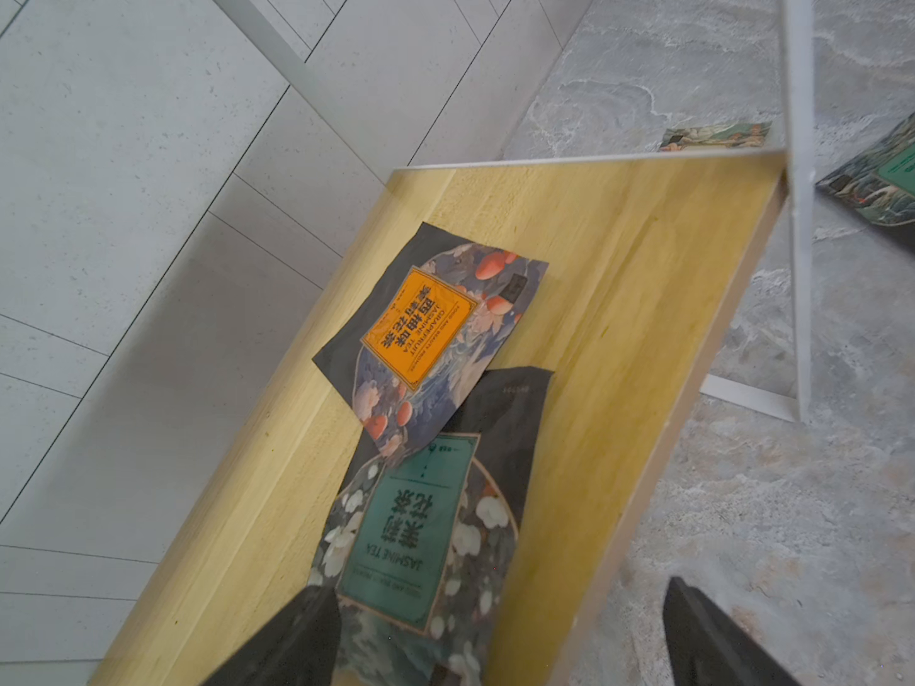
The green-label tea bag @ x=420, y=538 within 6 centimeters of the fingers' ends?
Yes
